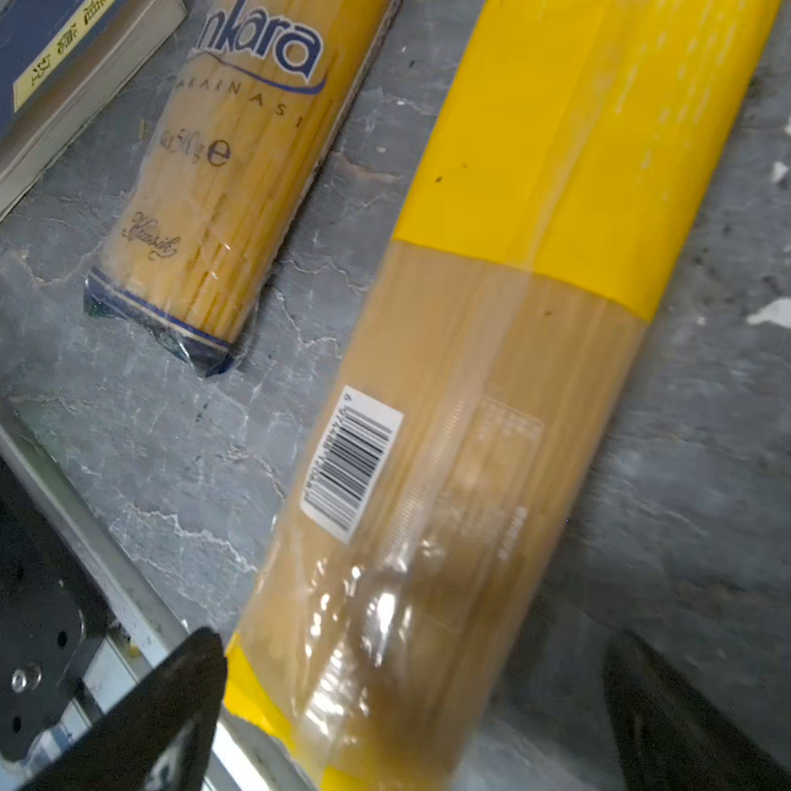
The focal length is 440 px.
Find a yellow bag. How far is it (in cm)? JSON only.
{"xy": [529, 275], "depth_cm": 11.7}
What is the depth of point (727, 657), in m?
0.111
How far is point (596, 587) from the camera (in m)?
0.124
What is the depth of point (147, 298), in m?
0.165
